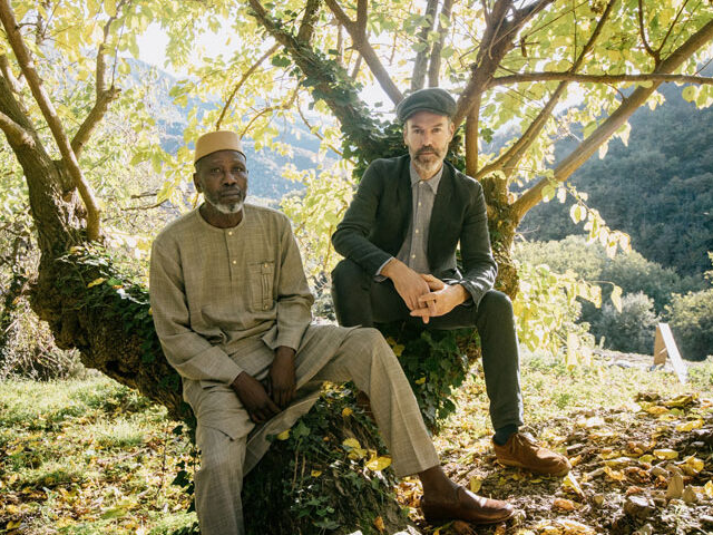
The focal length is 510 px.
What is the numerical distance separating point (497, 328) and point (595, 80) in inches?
67.4

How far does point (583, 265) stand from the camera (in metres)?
39.6

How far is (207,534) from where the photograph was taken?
6.22ft

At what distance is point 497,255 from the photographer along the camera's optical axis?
3598 millimetres

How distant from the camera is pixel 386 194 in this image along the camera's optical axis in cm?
307

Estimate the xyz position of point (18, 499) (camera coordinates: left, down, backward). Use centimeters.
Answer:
(278, 191, -405)

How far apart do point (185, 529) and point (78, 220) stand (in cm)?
305

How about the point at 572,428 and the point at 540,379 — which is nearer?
the point at 572,428

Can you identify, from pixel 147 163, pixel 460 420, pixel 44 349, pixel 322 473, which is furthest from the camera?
pixel 147 163

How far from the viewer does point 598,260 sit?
134ft

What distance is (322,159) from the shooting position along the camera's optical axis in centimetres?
654

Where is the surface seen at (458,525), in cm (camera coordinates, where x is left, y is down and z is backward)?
(-43, 110, -219)

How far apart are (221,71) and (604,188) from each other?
50822 millimetres

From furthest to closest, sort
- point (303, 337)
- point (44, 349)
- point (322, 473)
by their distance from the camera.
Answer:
point (44, 349)
point (303, 337)
point (322, 473)

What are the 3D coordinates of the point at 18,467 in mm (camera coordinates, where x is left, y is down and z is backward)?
(3352, 1982, -4881)

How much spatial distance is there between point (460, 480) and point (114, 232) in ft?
12.2

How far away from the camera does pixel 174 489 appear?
3988 mm

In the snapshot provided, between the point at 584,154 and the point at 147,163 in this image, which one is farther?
the point at 147,163

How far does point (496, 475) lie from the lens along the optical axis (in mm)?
2805

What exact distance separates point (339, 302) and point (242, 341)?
59 centimetres

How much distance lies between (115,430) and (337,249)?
4559 mm

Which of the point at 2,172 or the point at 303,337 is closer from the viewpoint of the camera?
the point at 303,337

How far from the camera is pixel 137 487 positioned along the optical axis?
420cm
